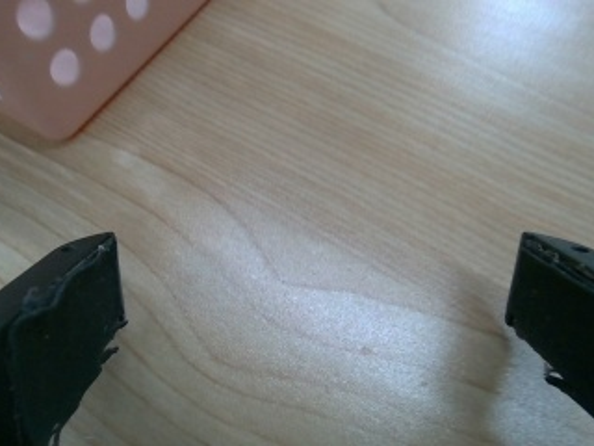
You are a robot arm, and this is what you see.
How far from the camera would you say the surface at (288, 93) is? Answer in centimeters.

about 13.2cm

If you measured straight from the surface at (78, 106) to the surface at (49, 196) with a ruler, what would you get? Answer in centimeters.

about 2.8cm

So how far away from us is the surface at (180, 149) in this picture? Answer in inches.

about 4.8in

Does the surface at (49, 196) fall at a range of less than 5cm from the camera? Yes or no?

no

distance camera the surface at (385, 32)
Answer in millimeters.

about 145mm

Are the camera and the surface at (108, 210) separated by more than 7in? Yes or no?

no

